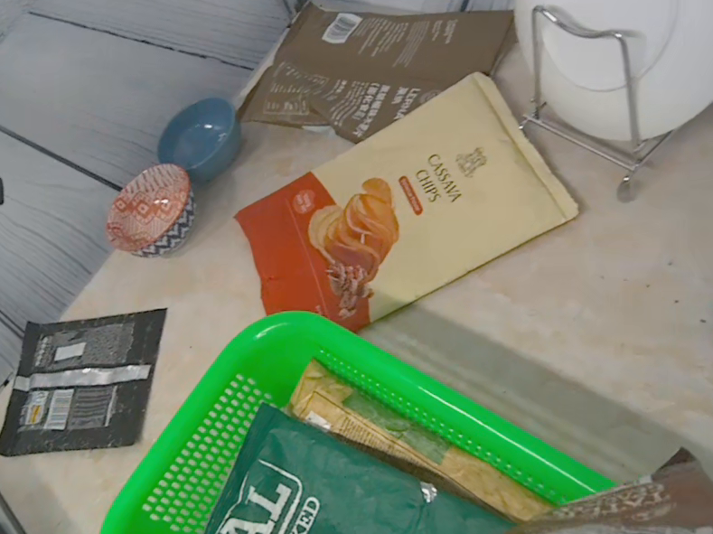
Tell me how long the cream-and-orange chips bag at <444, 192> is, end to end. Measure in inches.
11.2 inches
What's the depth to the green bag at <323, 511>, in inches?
16.5 inches
